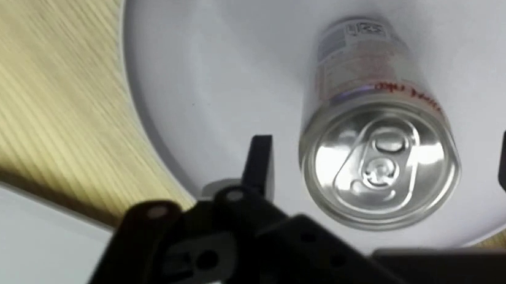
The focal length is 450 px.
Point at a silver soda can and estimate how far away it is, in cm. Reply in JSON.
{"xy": [380, 166], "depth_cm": 15.2}
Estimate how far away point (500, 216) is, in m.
0.281
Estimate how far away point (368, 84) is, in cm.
15.4
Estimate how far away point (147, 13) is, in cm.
24.1
